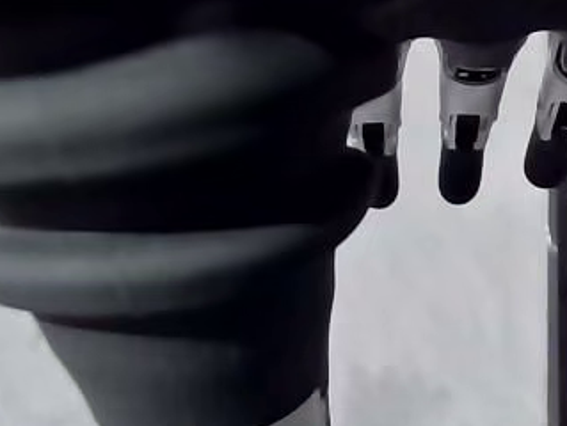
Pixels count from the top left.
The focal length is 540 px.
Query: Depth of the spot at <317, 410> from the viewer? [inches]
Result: Around 2.7 inches.
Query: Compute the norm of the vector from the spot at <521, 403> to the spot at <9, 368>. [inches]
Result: They're about 18.4 inches apart.
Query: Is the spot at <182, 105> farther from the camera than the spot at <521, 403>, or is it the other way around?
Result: It would be the spot at <521, 403>.
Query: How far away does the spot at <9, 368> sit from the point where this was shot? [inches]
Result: Depth: 9.6 inches.
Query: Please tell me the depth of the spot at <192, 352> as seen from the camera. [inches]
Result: It's roughly 2.2 inches from the lens.
